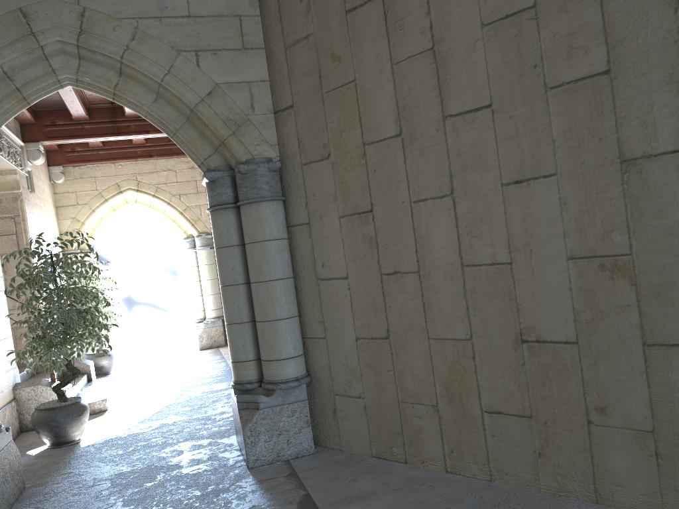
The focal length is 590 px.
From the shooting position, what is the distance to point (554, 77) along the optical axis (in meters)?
2.31

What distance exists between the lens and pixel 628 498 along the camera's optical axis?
7.58ft

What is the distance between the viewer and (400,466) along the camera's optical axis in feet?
10.2

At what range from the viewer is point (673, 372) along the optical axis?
214cm

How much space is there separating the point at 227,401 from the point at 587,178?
12.5 ft

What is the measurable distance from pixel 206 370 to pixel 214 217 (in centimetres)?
386

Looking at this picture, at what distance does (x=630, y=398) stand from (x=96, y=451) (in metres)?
3.50

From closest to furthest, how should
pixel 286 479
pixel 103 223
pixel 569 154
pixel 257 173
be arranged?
pixel 569 154 → pixel 286 479 → pixel 257 173 → pixel 103 223

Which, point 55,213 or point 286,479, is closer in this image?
point 286,479

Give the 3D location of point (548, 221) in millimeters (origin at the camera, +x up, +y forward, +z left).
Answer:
(246, 2402, -853)

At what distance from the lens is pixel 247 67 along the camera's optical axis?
3383mm

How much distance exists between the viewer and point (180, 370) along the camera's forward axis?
24.0 ft

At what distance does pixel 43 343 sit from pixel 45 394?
29.6 inches

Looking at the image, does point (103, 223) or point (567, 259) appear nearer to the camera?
point (567, 259)

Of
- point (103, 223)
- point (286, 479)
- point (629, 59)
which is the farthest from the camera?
point (103, 223)

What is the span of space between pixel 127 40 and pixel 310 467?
100 inches

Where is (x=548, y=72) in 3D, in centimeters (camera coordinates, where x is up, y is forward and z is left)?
(83, 233, -83)

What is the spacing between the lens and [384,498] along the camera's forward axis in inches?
108

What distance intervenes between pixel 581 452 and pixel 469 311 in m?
0.76

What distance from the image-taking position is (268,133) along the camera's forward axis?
3417 mm

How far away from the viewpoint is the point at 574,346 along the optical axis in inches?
94.0

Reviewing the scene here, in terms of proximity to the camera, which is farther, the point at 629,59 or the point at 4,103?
the point at 4,103

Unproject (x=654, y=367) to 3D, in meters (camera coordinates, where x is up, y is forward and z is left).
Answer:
(-0.32, 2.18, -1.17)
